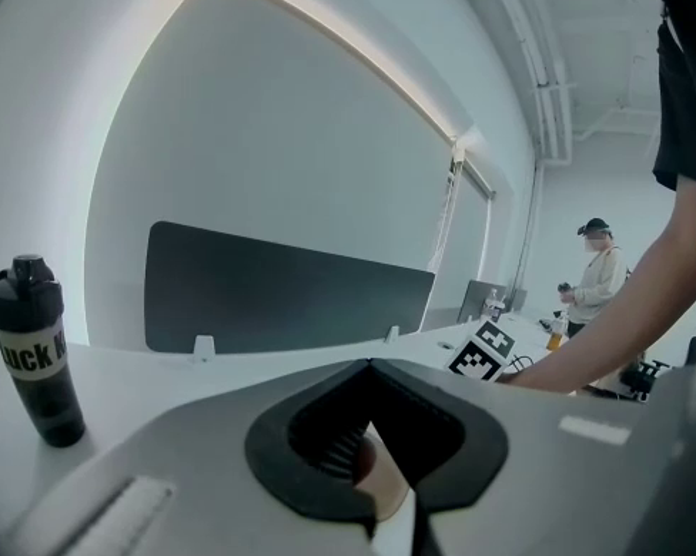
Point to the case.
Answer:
(384, 469)

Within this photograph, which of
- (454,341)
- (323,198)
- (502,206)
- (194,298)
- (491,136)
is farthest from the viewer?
(502,206)

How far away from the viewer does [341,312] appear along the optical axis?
55.7cm

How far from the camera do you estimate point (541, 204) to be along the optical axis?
6.866 ft

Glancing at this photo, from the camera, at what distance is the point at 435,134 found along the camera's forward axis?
87.0 cm

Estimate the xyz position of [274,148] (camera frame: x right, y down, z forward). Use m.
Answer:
(-0.207, -0.345, 0.518)

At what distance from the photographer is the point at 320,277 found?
49.0cm

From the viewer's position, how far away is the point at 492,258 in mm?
1531

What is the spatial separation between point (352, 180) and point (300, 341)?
1.745 feet

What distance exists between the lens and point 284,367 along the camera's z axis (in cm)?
45.0

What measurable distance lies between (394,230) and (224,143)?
26.33 inches

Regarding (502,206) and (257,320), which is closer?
(257,320)

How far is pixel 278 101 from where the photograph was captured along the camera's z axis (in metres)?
0.48

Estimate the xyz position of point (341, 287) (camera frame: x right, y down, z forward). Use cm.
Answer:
(-1.6, 2.3, 53.3)

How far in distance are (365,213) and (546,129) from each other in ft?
8.94

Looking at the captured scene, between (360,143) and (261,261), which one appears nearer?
(261,261)

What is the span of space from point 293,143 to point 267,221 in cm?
23.5

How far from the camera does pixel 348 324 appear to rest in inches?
22.99
